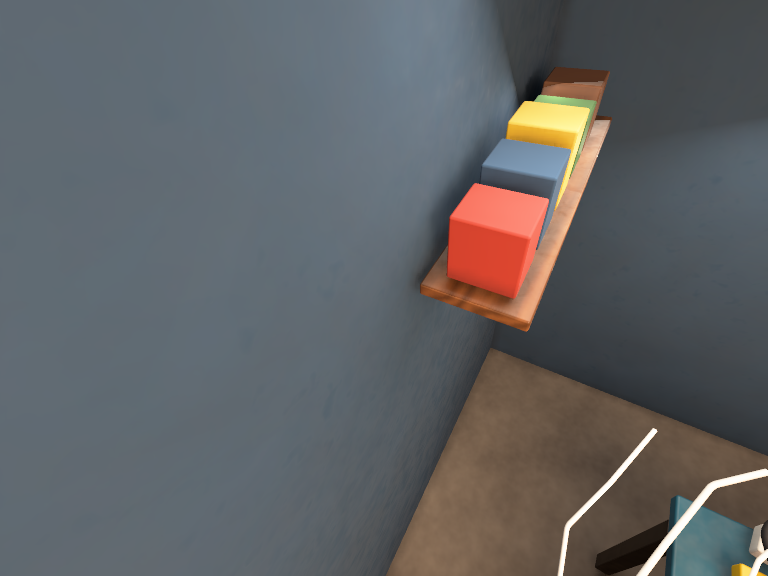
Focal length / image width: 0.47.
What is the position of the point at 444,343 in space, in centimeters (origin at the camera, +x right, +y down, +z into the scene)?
(19.8, 18.2, 122.2)

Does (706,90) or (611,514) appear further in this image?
(611,514)

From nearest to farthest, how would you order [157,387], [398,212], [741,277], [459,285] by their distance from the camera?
1. [157,387]
2. [398,212]
3. [459,285]
4. [741,277]

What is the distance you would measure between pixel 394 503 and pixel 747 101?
168.7cm

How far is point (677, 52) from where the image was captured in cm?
108.4

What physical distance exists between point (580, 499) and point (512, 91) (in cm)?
191.2

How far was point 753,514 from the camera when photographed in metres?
1.754

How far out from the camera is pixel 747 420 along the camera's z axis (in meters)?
1.830

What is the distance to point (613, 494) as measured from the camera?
6.101 feet

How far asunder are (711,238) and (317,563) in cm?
165.4

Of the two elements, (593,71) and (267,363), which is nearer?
(267,363)

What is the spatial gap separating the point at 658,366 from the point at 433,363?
1431 mm

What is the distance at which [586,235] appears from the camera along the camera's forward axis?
63.40 inches

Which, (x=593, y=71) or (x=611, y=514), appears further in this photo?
(x=611, y=514)

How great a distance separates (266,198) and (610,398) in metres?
2.451

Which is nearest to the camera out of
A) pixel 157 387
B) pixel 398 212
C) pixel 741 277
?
pixel 157 387

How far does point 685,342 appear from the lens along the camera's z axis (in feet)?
5.625

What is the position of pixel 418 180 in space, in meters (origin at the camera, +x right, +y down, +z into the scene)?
(0.059, -0.183, 0.634)

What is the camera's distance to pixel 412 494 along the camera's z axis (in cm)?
164.0

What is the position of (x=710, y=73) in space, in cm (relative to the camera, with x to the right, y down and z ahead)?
(94.4, -62.0, 107.9)

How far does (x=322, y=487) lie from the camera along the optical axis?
2.304 ft

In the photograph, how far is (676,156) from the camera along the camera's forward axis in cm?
125.5

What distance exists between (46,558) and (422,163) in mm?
624
